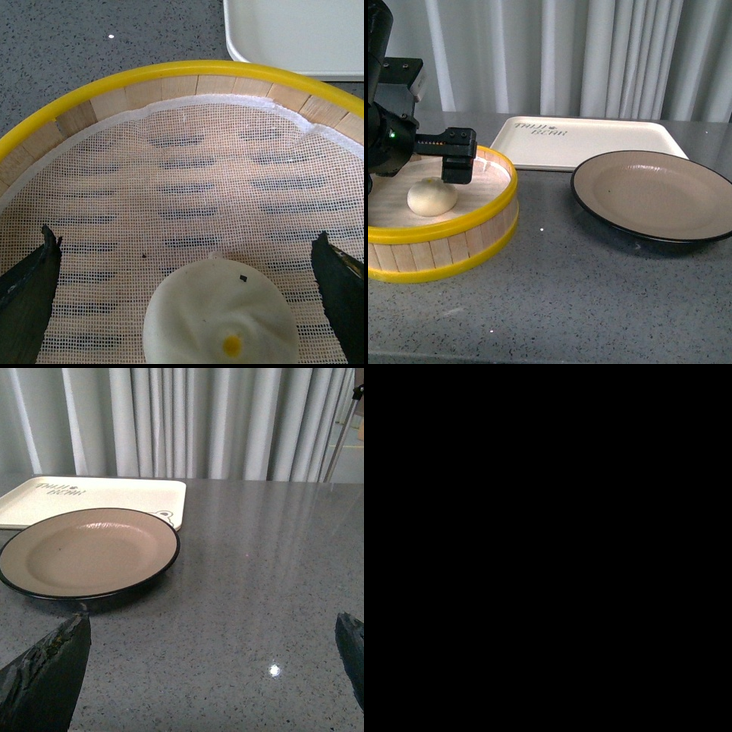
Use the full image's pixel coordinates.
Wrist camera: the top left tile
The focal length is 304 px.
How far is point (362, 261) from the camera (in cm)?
13.2
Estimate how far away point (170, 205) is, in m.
0.147
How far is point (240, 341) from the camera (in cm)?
9.4
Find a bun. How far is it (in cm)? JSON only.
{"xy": [220, 319], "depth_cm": 9.8}
